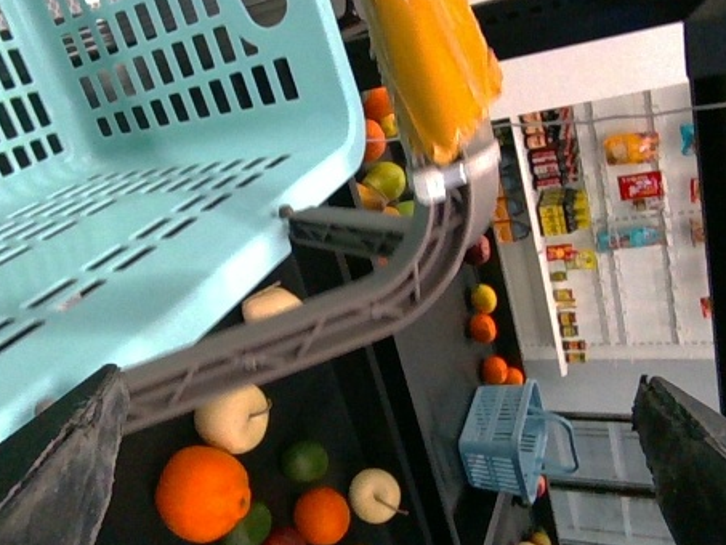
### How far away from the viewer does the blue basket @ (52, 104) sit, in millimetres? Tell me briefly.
The blue basket @ (52, 104) has a depth from the camera of 393 mm.

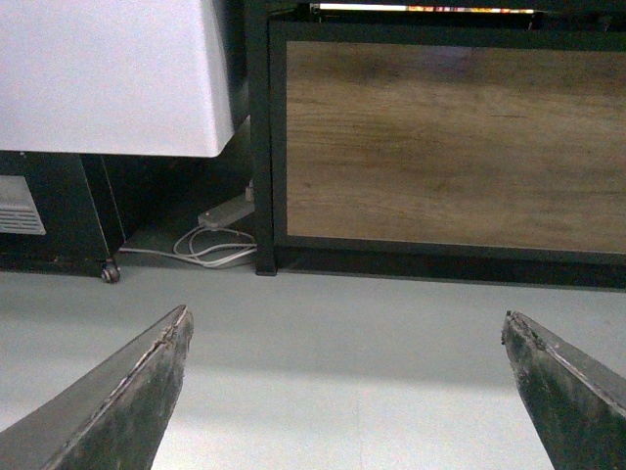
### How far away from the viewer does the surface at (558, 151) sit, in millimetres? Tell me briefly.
The surface at (558, 151) has a depth from the camera of 739 mm.

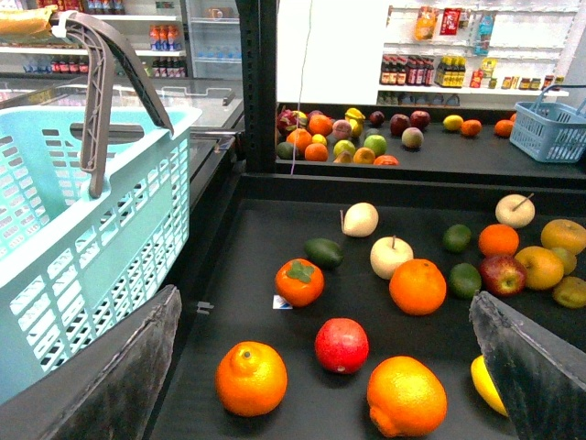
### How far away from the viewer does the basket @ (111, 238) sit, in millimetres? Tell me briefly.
The basket @ (111, 238) has a depth from the camera of 340 mm.

